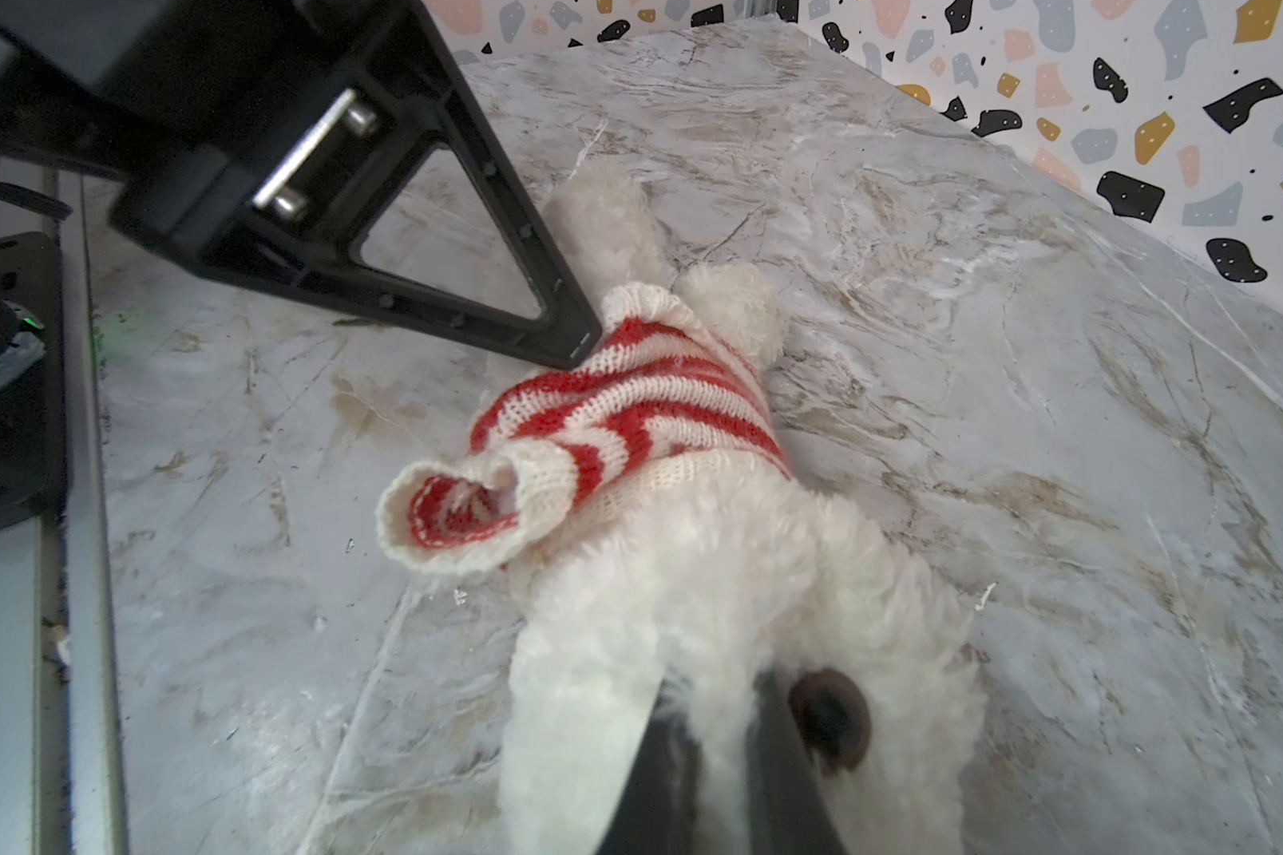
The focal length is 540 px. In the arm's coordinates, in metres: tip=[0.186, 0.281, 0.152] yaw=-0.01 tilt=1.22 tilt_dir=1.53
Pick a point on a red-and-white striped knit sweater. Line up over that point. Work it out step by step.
Red-and-white striped knit sweater: at (664, 395)
Spot straight below the gripper: (712, 678)
Offset right in the image ≈ -0.013 m
Offset up in the image ≈ 0.072 m
Image right, in the arm's axes = (cos(yaw), sin(yaw)) = (cos(-0.01), sin(-0.01)) = (1.000, -0.010)
Image up, in the arm's axes = (-sin(yaw), cos(yaw)) = (0.010, 1.000)
Move = offset right · image right + offset up · image up = -0.013 · (1.000, -0.010) + 0.072 · (0.010, 1.000) = (-0.012, 0.072) m
New position = tip + move = (0.186, 0.281) + (-0.012, 0.072) = (0.174, 0.353) m
Length of the move = √((-0.012)² + 0.072²) = 0.073 m
Lined up already (within 0.02 m)? 0.073 ≥ 0.02, so no
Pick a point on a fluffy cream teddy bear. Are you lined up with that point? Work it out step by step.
Fluffy cream teddy bear: at (696, 579)
Spot straight below the gripper: (712, 678)
Offset right in the image ≈ -0.004 m
Offset up in the image ≈ 0.012 m
Image right, in the arm's axes = (cos(yaw), sin(yaw)) = (cos(-0.01), sin(-0.01)) = (1.000, -0.010)
Image up, in the arm's axes = (-sin(yaw), cos(yaw)) = (0.010, 1.000)
Move = offset right · image right + offset up · image up = -0.004 · (1.000, -0.010) + 0.012 · (0.010, 1.000) = (-0.004, 0.012) m
New position = tip + move = (0.186, 0.281) + (-0.004, 0.012) = (0.182, 0.293) m
Length of the move = √((-0.004)² + 0.012²) = 0.013 m
Lined up (within 0.02 m)? 0.013 < 0.02, so yes
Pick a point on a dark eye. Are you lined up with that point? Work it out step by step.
Dark eye: at (829, 708)
Spot straight below the gripper: (712, 678)
Offset right in the image ≈ 0.018 m
Offset up in the image ≈ -0.006 m
Image right, in the arm's axes = (cos(yaw), sin(yaw)) = (cos(-0.01), sin(-0.01)) = (1.000, -0.010)
Image up, in the arm's axes = (-sin(yaw), cos(yaw)) = (0.010, 1.000)
Move = offset right · image right + offset up · image up = 0.018 · (1.000, -0.010) + (-0.006) · (0.010, 1.000) = (0.018, -0.006) m
New position = tip + move = (0.186, 0.281) + (0.018, -0.006) = (0.204, 0.275) m
Length of the move = √(0.018² + (-0.006)²) = 0.019 m
Lined up (within 0.02 m)? 0.019 < 0.02, so yes
